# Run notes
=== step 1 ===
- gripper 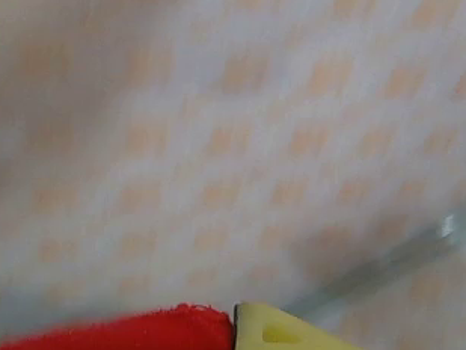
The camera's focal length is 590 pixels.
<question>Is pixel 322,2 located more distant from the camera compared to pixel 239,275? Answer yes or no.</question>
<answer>No.</answer>
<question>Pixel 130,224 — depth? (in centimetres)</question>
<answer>69.5 centimetres.</answer>
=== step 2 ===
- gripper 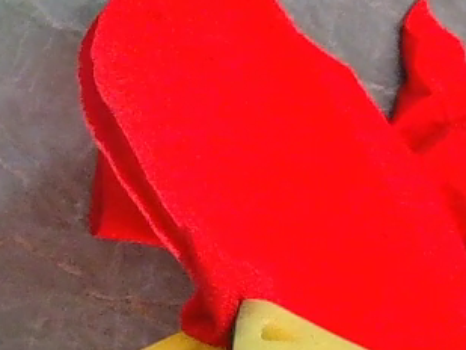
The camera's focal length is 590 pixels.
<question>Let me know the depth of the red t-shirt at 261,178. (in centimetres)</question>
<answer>35.9 centimetres.</answer>
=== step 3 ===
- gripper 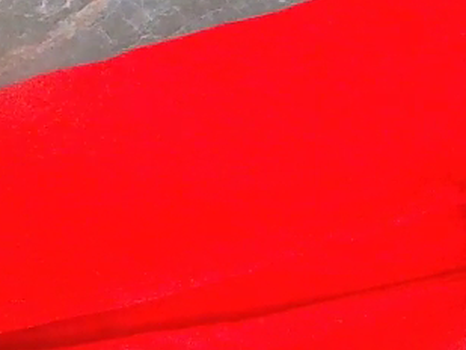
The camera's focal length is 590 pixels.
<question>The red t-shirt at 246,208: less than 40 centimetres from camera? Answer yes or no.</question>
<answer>Yes.</answer>
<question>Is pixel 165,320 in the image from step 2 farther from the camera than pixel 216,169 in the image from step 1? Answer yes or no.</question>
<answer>No.</answer>
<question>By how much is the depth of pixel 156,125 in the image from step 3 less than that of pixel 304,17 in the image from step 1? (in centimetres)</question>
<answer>23.1 centimetres.</answer>
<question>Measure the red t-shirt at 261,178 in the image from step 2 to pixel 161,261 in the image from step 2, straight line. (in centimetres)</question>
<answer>7.7 centimetres.</answer>
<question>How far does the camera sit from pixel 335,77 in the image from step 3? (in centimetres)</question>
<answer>31.5 centimetres.</answer>
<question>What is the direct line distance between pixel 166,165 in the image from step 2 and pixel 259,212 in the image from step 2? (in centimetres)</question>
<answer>7.0 centimetres.</answer>
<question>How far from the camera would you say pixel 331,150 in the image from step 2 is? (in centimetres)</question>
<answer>39.8 centimetres.</answer>
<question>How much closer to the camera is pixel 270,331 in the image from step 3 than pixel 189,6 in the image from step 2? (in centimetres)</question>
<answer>5.1 centimetres.</answer>
